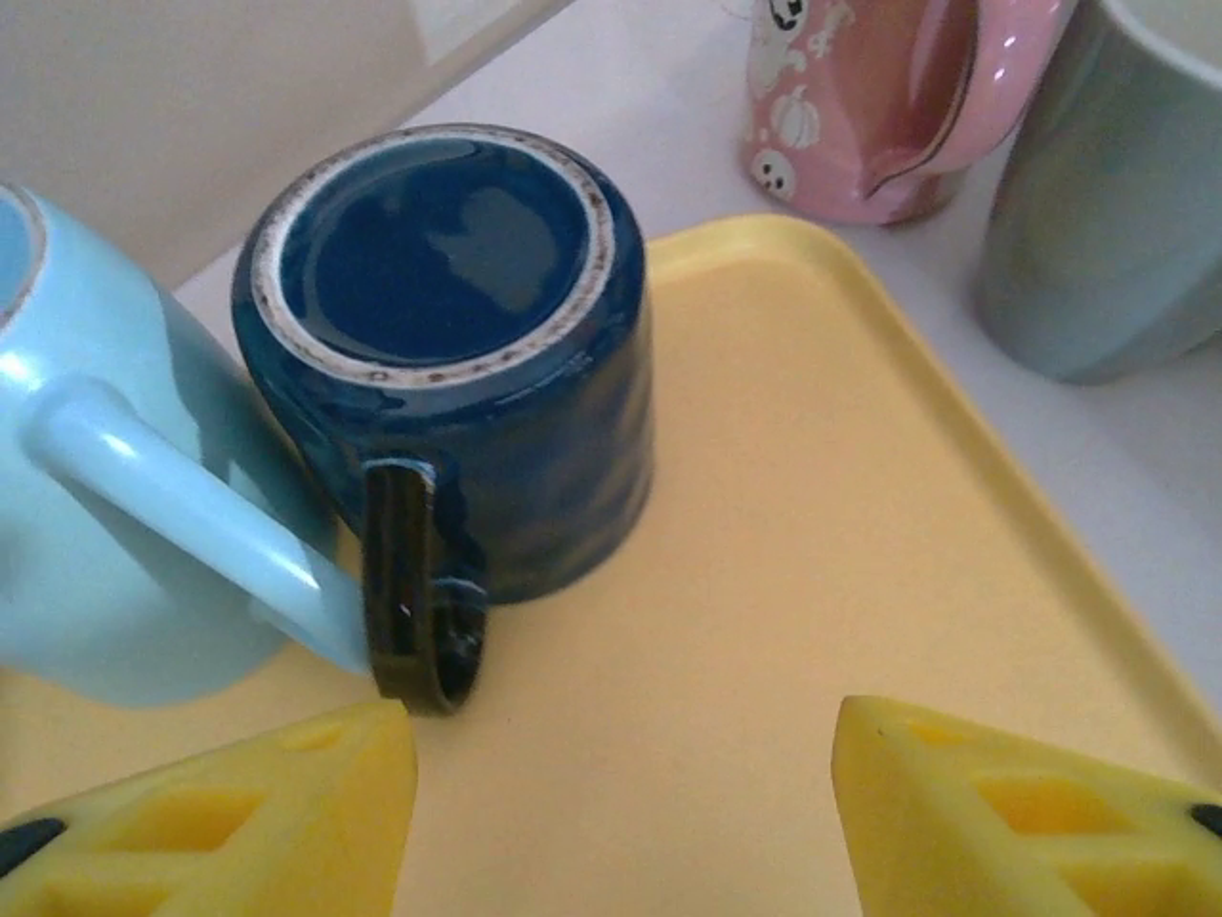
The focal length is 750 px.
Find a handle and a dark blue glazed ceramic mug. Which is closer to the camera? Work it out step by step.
Handle: pixel (83, 430), depth ≈ 11.9 cm
Dark blue glazed ceramic mug: pixel (443, 310), depth ≈ 14.2 cm
Compare the depths: 11.9 < 14.2
Closer to the camera: handle
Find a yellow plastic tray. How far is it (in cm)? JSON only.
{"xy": [842, 539], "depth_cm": 20.4}
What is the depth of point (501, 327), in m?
0.137
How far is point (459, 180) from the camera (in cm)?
15.6
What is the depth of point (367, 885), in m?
0.079
